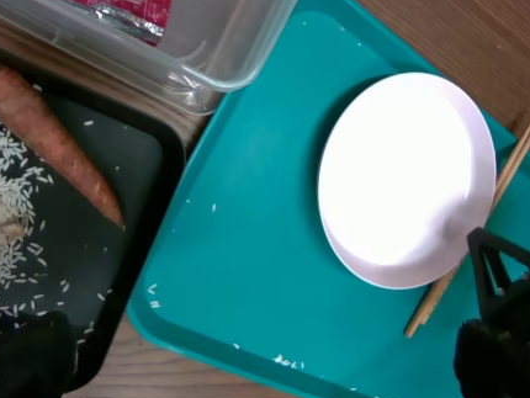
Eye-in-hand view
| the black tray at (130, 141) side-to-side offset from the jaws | Left 9.6 cm |
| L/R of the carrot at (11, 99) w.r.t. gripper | Left |
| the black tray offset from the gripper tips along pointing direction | 19.7 cm |
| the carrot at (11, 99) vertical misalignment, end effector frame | Up 1.9 cm |
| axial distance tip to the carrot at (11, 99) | 16.2 cm |
